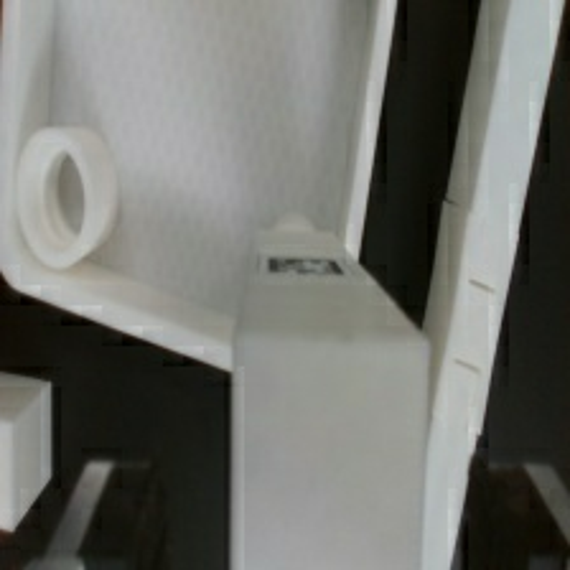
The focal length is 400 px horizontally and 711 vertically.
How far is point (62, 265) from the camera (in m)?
0.172
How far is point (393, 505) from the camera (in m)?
0.067
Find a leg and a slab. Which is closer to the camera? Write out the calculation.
Leg: at (332, 408), depth ~ 6.4 cm
Slab: at (217, 115), depth ~ 18.9 cm
Comparison: 6.4 < 18.9
Closer to the camera: leg
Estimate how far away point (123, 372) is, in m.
0.206
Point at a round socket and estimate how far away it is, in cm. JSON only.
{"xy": [69, 199], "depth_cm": 19.1}
